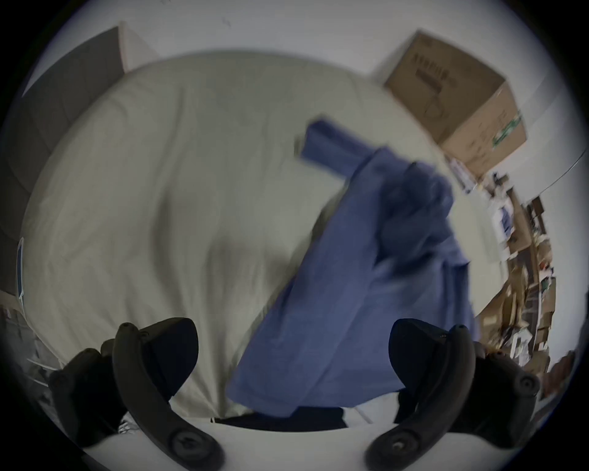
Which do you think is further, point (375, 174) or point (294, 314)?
point (375, 174)

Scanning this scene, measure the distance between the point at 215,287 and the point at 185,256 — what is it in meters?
0.045

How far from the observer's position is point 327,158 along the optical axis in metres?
0.240

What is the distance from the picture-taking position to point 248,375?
132mm

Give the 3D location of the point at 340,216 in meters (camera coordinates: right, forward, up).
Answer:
(0.054, 0.204, 0.024)

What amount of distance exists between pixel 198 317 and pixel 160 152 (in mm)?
230

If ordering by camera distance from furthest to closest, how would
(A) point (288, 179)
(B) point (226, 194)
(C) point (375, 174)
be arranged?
(C) point (375, 174) > (A) point (288, 179) > (B) point (226, 194)

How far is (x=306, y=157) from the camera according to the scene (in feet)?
0.769

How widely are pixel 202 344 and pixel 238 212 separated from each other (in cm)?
14.2

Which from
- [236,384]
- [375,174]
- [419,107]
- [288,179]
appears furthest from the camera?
[419,107]

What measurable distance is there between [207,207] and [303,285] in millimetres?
134

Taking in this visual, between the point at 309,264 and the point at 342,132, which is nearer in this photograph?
the point at 309,264

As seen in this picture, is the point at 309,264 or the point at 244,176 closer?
the point at 309,264

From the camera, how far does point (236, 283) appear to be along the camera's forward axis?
15.9cm

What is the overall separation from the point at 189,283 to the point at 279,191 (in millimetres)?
143

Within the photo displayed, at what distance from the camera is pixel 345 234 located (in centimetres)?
19.9

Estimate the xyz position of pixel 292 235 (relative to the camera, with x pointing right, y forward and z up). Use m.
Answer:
(-0.003, 0.190, 0.001)

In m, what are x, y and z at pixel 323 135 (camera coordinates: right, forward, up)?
(0.047, 0.256, 0.167)

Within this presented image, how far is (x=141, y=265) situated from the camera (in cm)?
13.6

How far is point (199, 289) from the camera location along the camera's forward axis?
14.6 centimetres

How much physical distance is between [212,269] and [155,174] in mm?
156

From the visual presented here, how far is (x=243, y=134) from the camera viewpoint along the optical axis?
22.7 centimetres

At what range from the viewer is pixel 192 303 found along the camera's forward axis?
14.0 centimetres
